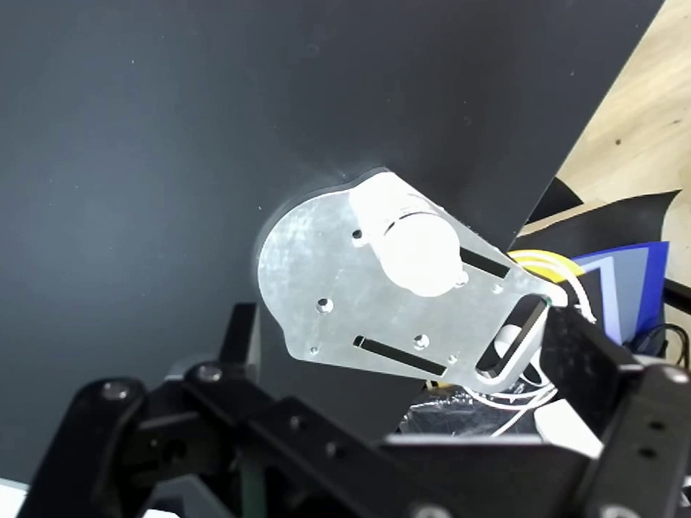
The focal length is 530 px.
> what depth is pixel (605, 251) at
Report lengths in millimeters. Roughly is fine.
779 millimeters.
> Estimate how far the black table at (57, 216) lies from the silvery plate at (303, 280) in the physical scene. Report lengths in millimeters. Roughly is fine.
210 millimeters.
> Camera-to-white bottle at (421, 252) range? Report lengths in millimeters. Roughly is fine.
355 millimeters.
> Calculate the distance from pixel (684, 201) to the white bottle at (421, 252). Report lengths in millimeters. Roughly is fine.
1330 millimeters.
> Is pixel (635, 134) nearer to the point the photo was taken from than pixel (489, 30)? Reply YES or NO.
NO.
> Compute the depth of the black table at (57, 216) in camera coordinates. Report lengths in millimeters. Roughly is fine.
419 millimeters.
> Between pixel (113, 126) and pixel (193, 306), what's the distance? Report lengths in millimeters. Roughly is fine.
168 millimeters.
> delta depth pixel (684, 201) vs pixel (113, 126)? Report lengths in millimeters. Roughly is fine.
1006 millimeters.
